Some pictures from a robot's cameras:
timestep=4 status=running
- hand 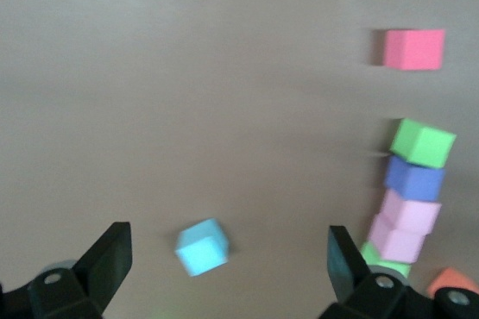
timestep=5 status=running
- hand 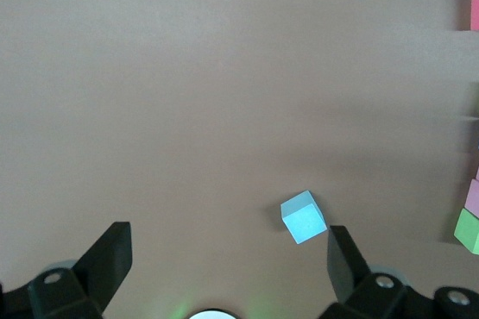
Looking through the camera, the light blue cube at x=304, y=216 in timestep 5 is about 59.0 cm away.
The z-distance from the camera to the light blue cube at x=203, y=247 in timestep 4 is 55.7 cm.
